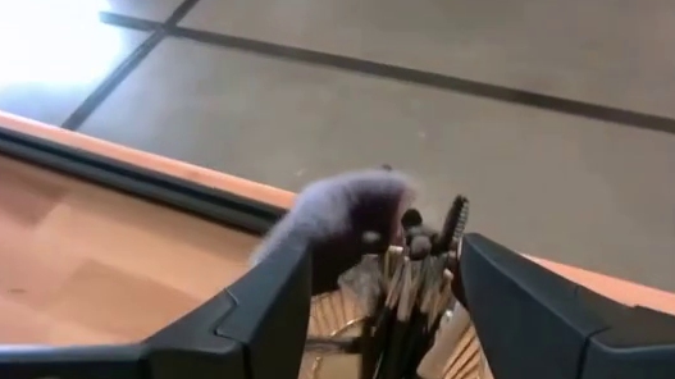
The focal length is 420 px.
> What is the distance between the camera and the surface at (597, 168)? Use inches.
51.0
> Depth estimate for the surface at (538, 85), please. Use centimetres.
151.0
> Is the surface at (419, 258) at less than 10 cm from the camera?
No.
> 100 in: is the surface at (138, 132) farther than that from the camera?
No.
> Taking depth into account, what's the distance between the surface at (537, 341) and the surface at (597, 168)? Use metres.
1.468
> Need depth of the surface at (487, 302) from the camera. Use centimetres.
8.9
